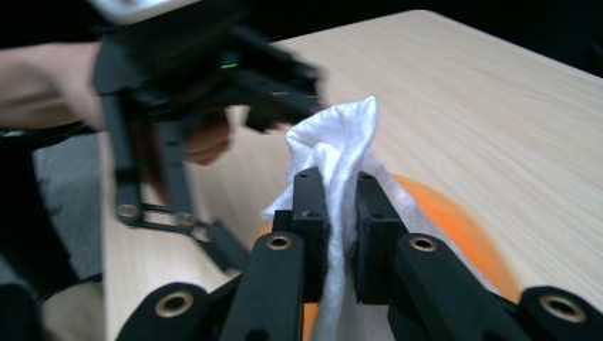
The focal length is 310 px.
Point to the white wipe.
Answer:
(334, 152)

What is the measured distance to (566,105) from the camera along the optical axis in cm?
35.9

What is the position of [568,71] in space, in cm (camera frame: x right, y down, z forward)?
(35.9, -13.3, 41.3)

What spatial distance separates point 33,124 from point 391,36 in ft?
1.628

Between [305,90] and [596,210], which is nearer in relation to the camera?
[305,90]

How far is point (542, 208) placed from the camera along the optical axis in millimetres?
256

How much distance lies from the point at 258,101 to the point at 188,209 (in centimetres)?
6.6

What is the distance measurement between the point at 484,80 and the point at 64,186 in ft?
4.677

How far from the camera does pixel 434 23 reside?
0.552 m

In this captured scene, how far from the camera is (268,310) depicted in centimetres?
5.0

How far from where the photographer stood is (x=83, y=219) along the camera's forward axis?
1083 mm

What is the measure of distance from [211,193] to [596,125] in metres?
0.409

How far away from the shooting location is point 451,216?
251mm

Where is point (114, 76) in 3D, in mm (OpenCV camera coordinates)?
(-84, -43, 139)

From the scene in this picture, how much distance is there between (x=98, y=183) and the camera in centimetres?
120.0

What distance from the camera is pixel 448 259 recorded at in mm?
62

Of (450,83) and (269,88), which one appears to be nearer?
(269,88)

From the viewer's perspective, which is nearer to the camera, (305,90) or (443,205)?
(305,90)
